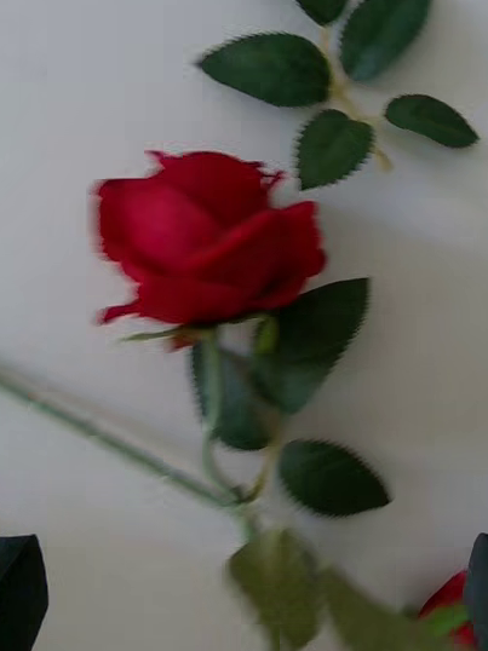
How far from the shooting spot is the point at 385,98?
0.209 meters

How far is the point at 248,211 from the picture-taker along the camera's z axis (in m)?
0.153

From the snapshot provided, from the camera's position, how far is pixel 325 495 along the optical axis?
206 mm

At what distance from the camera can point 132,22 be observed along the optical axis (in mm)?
214

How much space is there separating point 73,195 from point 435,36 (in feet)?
0.590

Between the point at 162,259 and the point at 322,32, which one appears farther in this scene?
the point at 322,32

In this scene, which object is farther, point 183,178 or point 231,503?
point 231,503

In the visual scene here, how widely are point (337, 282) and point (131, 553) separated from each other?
160 mm

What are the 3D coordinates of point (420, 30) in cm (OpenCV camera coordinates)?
(7.8, -13.0, 20.2)

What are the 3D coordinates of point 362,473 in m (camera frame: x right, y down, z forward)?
(0.053, 0.066, 0.210)

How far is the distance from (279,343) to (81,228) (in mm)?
106

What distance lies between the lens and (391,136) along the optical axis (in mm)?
210

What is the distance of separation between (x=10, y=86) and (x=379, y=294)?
0.196 m

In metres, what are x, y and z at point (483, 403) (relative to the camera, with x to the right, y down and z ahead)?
(0.110, 0.036, 0.214)

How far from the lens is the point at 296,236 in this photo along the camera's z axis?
16.0 centimetres

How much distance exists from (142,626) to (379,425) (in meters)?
0.149

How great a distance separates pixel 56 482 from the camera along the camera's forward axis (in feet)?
0.749

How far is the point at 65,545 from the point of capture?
0.753 feet

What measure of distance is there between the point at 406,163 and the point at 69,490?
21.8 centimetres

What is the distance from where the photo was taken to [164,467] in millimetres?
225
